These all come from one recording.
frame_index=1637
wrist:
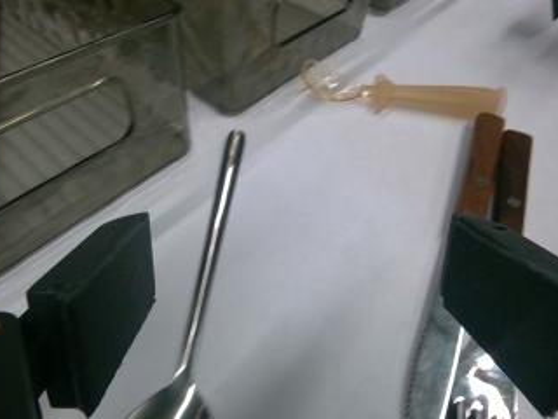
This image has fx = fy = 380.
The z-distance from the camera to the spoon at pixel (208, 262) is 168mm.
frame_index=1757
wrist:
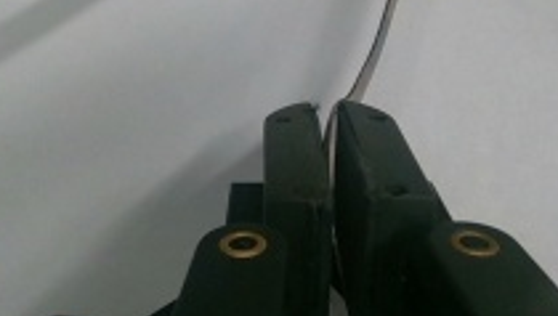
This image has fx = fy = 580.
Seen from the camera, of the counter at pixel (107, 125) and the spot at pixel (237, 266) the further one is the counter at pixel (107, 125).
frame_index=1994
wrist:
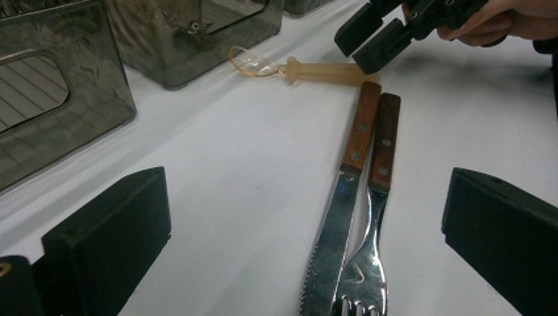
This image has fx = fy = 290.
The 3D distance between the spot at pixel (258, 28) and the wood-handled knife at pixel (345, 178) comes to 172mm.
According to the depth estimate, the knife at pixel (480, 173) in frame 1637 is 202mm from the camera.
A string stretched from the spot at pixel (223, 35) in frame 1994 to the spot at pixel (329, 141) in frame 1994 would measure 121mm.
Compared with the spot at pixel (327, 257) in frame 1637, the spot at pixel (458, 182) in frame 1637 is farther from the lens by 37mm.
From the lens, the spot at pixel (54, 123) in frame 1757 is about 129mm away.
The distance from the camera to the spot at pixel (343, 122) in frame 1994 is 214mm.
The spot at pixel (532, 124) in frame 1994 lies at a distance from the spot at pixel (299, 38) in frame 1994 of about 224mm.
